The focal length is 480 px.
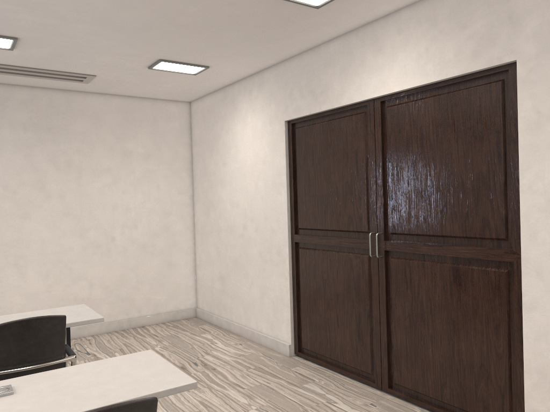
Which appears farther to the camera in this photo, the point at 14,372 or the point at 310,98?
the point at 310,98

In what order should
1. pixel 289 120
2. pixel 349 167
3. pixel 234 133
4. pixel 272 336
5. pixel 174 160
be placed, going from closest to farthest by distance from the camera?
pixel 349 167
pixel 289 120
pixel 272 336
pixel 234 133
pixel 174 160

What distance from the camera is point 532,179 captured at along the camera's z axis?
8.97ft

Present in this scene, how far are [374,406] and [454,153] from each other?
76.5 inches

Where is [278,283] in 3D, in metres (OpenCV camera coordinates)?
(0.04, 0.79, 4.88)

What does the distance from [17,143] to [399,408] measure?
4.72 m

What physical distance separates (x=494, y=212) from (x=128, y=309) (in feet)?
15.0

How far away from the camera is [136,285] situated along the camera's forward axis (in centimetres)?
605

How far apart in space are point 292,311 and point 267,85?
233cm

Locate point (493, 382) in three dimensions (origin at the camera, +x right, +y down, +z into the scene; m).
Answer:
(1.39, 1.12, 3.02)

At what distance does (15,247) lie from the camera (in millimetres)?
5289

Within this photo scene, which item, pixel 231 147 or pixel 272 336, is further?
pixel 231 147

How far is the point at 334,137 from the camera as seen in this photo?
165 inches

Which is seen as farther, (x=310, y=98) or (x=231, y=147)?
(x=231, y=147)

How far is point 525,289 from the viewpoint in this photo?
2.79 meters

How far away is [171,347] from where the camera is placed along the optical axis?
5.15 m

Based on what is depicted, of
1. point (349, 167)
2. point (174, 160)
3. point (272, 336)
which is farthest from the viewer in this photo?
point (174, 160)

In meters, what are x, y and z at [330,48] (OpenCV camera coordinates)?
(0.48, -1.37, 4.12)

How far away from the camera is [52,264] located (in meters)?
5.50

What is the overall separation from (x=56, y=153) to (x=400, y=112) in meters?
4.00

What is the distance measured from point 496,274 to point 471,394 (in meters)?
0.84

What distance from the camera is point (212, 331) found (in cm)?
572

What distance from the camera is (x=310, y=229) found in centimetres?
453
